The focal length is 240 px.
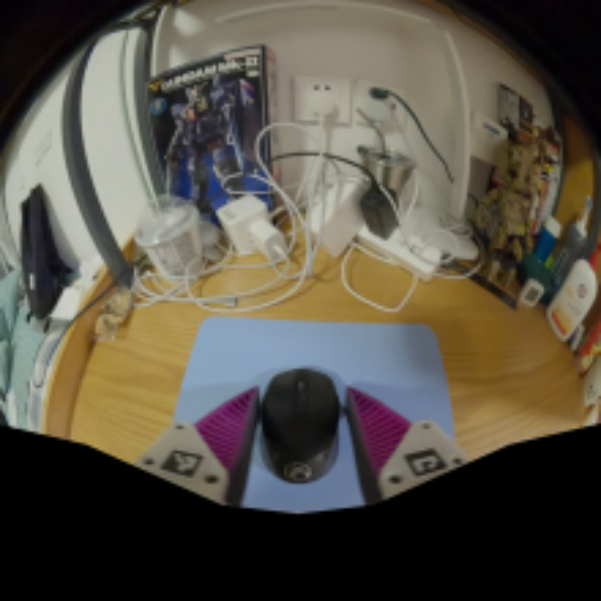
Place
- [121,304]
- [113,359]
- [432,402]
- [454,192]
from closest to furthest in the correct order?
[432,402] < [113,359] < [121,304] < [454,192]

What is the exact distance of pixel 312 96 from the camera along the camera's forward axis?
0.264 metres

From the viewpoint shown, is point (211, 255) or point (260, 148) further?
point (211, 255)

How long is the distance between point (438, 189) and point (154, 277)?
0.513m

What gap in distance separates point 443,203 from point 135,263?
1.844 ft

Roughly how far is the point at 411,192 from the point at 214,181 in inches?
13.57

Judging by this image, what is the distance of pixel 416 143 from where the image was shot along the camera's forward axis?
30.5cm

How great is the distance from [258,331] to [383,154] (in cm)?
29.9

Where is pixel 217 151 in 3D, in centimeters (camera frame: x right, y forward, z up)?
(-12.0, 28.1, 21.4)

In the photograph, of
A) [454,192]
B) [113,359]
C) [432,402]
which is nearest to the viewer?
[432,402]

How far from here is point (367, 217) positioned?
28.4 cm

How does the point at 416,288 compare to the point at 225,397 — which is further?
the point at 416,288

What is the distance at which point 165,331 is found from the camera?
0.828ft

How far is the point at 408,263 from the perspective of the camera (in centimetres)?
28.6

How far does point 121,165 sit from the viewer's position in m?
0.311

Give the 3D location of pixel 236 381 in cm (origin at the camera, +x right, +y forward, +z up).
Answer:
(-6.1, 21.3, -7.7)

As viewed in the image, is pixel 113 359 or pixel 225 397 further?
pixel 113 359

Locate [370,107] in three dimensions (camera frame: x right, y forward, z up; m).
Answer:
(0.110, 0.268, 0.301)

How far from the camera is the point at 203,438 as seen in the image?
0.295 ft

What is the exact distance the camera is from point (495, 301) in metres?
0.262

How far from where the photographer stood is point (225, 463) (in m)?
0.075

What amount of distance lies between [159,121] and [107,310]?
287 millimetres
